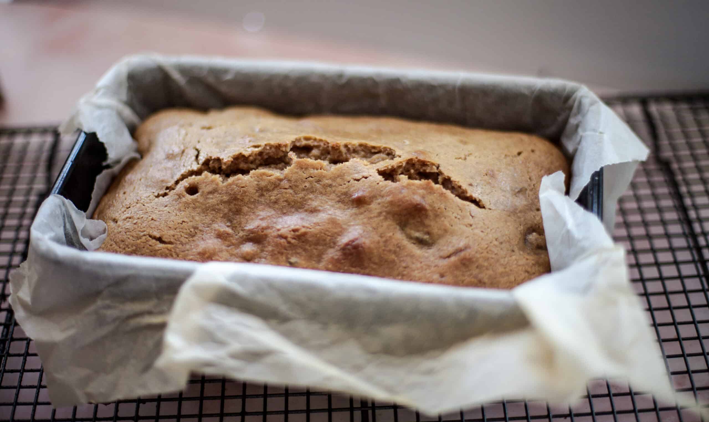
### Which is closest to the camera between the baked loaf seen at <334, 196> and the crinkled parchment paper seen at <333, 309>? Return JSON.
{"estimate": "crinkled parchment paper"}

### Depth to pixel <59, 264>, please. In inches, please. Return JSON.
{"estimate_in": 11}

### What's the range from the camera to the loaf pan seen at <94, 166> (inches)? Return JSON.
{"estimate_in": 13}

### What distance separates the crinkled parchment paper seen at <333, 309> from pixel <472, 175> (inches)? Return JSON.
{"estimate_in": 4}

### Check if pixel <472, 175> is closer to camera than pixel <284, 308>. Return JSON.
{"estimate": false}

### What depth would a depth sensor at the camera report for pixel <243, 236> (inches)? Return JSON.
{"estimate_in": 12}

